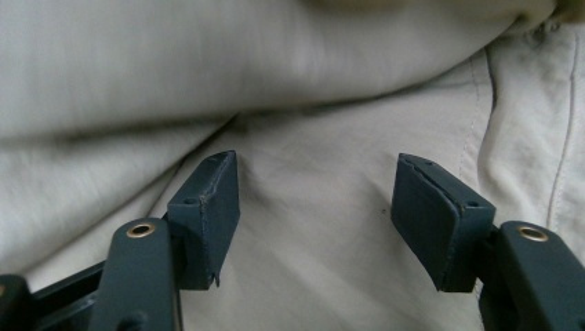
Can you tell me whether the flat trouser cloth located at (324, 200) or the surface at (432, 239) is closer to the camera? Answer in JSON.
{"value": "surface at (432, 239)"}
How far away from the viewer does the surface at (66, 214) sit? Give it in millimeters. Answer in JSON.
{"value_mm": 91}
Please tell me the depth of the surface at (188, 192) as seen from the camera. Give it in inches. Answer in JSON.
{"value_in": 2.9}
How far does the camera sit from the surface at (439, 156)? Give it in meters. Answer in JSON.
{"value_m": 0.104}
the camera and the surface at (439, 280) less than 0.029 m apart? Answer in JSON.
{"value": false}
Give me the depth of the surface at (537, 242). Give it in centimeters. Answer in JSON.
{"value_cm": 5.8}
